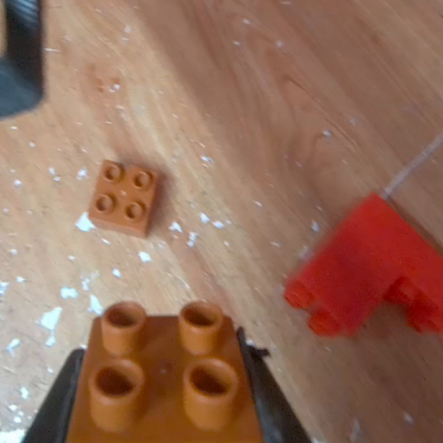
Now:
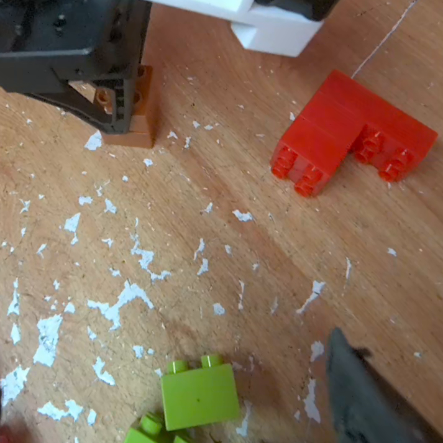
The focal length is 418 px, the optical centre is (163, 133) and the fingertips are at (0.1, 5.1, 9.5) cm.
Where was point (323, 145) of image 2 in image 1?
[348, 290]
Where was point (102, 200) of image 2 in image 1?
[88, 295]
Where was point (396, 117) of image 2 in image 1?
[439, 267]
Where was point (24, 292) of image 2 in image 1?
out of view
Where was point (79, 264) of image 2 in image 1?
[52, 372]
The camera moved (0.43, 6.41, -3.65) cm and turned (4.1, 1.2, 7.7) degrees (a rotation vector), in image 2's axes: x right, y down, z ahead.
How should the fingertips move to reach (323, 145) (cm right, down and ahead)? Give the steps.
Match in image 1: (348, 290)
Lens distortion: small
With the camera's turn undone = (348, 290) rotated by (-4.1, -1.2, -7.7) degrees = (364, 297)
Disparity in y = 297 − 145 = 152 px
Pixels from centre = 297 − 133 = 164 px
Depth = (focal length × move down − pixels from centre × move ahead) / disparity = (418 × 6.41 − 164 × (-3.65)) / 152 = (2679.38 − (-598.6)) / 152 = 3277.98 / 152 = 21.6 cm
Right of the camera = (x − centre x) × depth / focal length = (323 − 163) × 21.6 / 418 = 8.3 cm
Down from the camera = (y − centre y) × depth / focal length = (145 − 133) × 21.6 / 418 = 0.6 cm
Offset = (right, down, depth) − fingertips = (8.3, 0.6, 21.6) − (0.1, 5.1, 9.5) = (8.2, -4.5, 12.1) cm
Between the fingers? no
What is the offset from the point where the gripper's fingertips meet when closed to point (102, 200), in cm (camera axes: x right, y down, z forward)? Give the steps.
Match in image 1: (88, 295)
Lens distortion: small
With the camera's turn undone = (88, 295) rotated by (-4.1, -1.2, -7.7) degrees = (102, 341)
Disparity in y = 341 − 200 = 141 px
Pixels from centre = 341 − 133 = 208 px
Depth = (focal length × move down − pixels from centre × move ahead) / disparity = (418 × 6.41 − 208 × (-3.65)) / 141 = (2679.38 − (-759.2)) / 141 = 3438.58 / 141 = 24.4 cm
Right of the camera ≈ -3.5 cm
Down from the camera ≈ 3.7 cm
Offset = (right, down, depth) − fingertips = (-3.5, 3.7, 24.4) − (0.1, 5.1, 9.5) = (-3.6, -1.4, 14.9) cm
Between the fingers? no
